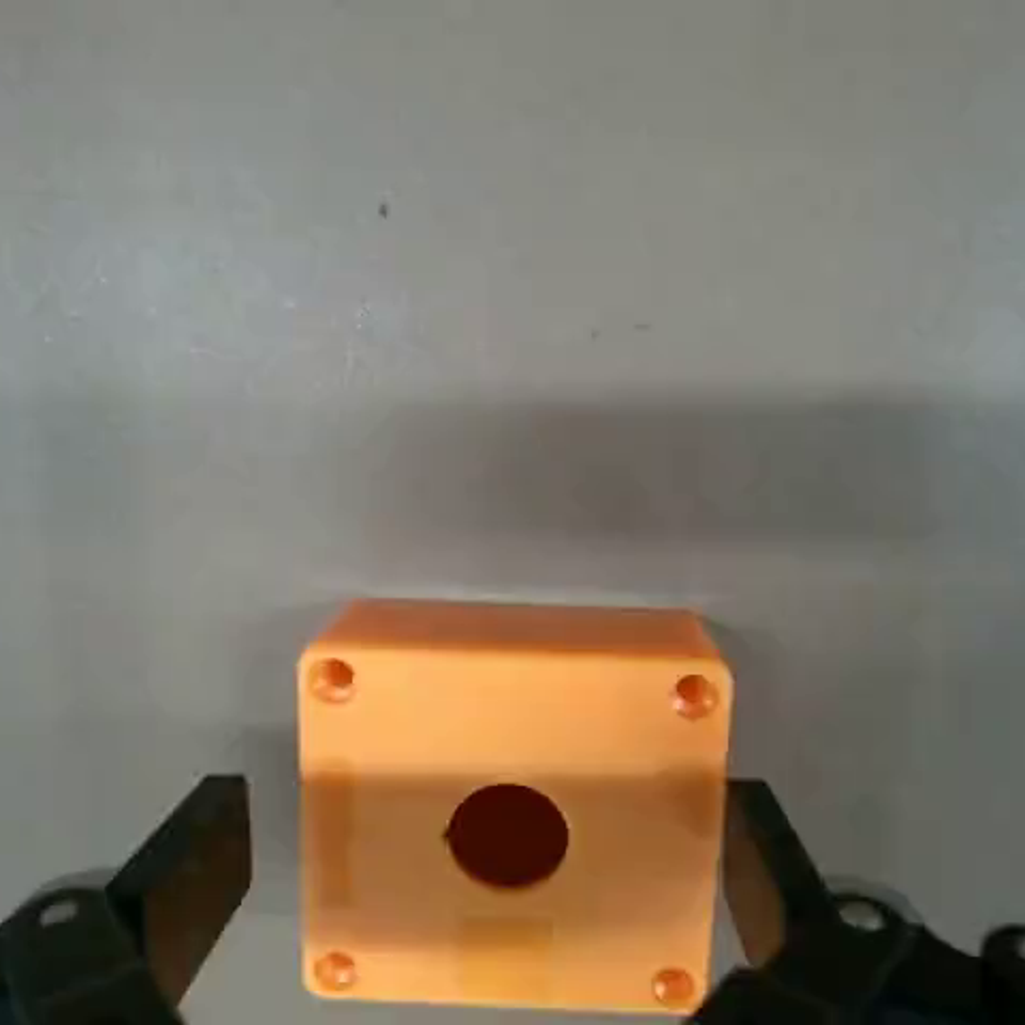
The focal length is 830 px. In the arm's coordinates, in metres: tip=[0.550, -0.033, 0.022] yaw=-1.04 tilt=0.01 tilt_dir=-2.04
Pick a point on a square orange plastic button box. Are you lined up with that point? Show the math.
Square orange plastic button box: at (515, 763)
Spot straight below the gripper: (492, 789)
Gap right in the picture ≈ 0.006 m
Gap up in the picture ≈ 0.009 m
Picture right, in the arm's axes = (cos(yaw), sin(yaw)) = (cos(-1.04), sin(-1.04)) = (0.506, -0.862)
Picture up, in the arm's axes = (-sin(yaw), cos(yaw)) = (0.862, 0.506)
Move = gap right × picture right + gap up × picture up = 0.006 × (0.506, -0.862) + 0.009 × (0.862, 0.506) = (0.011, -0.001) m
Goal = tip + move = (0.550, -0.033) + (0.011, -0.001) = (0.561, -0.034) m
Distance to move = √(0.011² + (-0.001)²) = 0.011 m
Lined up (within 0.02 m)? 0.011 < 0.02, so yes
